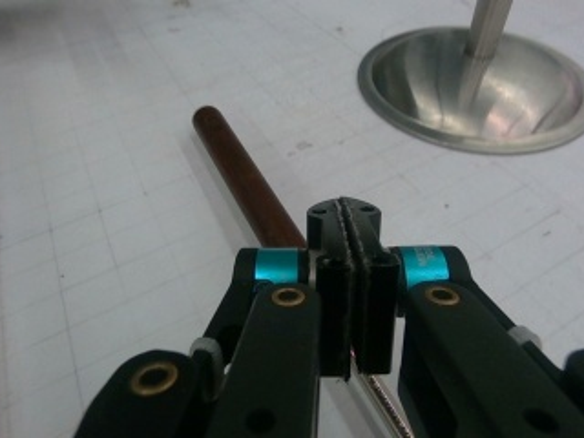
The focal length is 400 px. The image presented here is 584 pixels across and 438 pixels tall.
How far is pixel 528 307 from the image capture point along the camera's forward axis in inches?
5.92

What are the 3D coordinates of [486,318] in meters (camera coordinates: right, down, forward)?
(0.031, 0.016, 0.062)

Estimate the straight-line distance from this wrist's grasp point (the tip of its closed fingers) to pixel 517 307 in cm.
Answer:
9.0

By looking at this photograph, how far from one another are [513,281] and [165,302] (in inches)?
5.60

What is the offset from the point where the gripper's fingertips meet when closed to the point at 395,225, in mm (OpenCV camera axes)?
(36, -3, 68)

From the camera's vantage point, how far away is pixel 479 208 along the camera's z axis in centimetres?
18.4

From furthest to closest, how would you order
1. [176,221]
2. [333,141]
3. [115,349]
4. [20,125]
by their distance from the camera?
[20,125], [333,141], [176,221], [115,349]

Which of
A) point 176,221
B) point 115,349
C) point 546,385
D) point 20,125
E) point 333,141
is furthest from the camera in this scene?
point 20,125

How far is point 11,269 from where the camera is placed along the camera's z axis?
181mm

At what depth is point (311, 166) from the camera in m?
0.209

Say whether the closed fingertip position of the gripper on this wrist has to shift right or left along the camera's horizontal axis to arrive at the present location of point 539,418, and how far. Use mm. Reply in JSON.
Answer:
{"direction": "right", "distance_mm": 18}

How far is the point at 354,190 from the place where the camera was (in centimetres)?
19.6

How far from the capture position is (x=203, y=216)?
0.193 metres

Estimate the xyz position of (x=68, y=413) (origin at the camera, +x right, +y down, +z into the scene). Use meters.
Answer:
(-0.078, 0.068, 0.139)

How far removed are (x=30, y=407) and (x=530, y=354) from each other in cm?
15.9

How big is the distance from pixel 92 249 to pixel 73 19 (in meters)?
0.280

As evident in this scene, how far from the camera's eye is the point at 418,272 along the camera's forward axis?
0.077 metres

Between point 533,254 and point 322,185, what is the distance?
0.099 meters

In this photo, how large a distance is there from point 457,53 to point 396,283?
0.237 m

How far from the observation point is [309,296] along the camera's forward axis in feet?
0.226

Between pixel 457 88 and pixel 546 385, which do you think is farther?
pixel 457 88

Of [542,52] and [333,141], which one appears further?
[542,52]

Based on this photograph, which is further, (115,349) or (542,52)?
(542,52)

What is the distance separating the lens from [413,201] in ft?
0.619

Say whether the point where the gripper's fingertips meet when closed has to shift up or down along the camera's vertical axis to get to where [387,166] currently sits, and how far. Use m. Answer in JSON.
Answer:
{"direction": "up", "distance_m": 0.033}

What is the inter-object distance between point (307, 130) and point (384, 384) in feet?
0.476

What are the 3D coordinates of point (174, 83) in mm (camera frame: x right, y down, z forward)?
(-81, -94, 273)
